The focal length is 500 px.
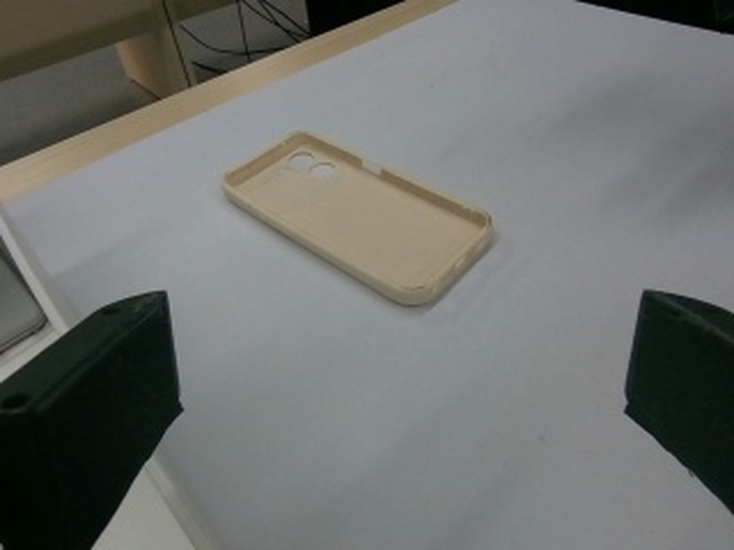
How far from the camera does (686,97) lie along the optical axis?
0.389 metres

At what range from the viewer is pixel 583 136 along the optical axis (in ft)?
1.185

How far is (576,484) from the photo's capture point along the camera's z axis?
193mm

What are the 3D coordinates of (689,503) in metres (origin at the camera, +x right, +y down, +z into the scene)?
(0.121, 0.086, 0.187)

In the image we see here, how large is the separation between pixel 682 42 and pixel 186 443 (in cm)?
52.1

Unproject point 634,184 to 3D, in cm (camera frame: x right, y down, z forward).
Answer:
(17.2, -5.8, 32.0)

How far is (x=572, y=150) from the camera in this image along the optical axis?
35.0 centimetres

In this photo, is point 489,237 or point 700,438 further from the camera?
point 489,237

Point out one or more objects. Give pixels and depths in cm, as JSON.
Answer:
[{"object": "case", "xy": [363, 214], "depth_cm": 31.2}]

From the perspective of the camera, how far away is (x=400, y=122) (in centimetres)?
38.7

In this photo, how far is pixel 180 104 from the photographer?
0.473 meters

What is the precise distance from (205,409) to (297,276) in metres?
0.088

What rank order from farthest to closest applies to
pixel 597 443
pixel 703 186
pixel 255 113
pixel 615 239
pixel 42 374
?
pixel 255 113 > pixel 703 186 > pixel 615 239 > pixel 597 443 > pixel 42 374

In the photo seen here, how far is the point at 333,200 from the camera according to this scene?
32.2cm

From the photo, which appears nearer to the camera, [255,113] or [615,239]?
[615,239]

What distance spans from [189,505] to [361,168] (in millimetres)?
233

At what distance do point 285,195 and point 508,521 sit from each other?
229 millimetres

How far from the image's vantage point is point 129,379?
77mm
